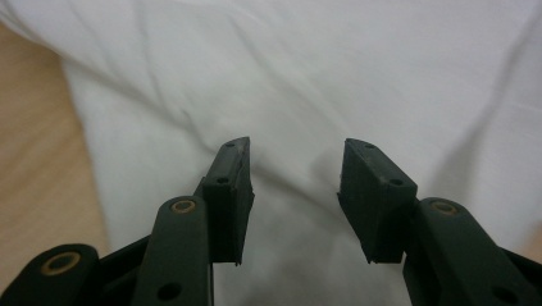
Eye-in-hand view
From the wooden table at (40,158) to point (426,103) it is 7.6 in.
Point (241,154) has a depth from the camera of 3.7 in.
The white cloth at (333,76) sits 6.0 in from the camera.
